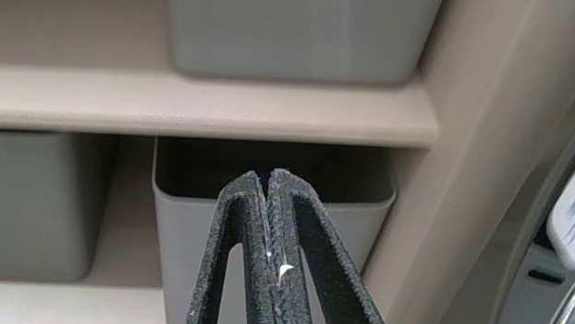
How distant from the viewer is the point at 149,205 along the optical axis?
979 mm

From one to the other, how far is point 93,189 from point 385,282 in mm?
423

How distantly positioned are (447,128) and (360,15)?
12.2cm

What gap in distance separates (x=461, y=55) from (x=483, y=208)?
5.21 inches

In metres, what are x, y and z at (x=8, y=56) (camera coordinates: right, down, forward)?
(-0.266, -0.101, 0.552)

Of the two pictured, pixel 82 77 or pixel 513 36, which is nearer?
pixel 513 36

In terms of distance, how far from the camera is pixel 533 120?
0.475 meters

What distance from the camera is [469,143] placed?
504 mm

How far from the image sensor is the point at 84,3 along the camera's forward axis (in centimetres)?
63.7

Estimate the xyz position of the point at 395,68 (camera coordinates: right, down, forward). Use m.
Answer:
(0.094, -0.084, 0.567)

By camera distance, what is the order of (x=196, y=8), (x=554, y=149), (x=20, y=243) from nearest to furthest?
(x=554, y=149) → (x=196, y=8) → (x=20, y=243)

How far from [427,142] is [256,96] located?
0.159m

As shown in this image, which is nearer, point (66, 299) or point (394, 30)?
point (394, 30)

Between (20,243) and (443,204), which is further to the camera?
(20,243)

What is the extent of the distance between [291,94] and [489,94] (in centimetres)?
17.2

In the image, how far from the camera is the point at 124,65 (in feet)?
1.855

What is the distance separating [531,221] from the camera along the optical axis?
41.0 cm

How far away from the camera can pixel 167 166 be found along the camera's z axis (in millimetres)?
697

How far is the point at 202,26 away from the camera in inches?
20.38

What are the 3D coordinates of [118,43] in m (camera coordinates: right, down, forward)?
(-0.169, -0.118, 0.591)

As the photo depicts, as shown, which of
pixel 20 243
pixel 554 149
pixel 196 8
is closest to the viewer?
pixel 554 149

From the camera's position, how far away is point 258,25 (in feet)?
1.711

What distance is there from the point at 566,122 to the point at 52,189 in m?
0.549
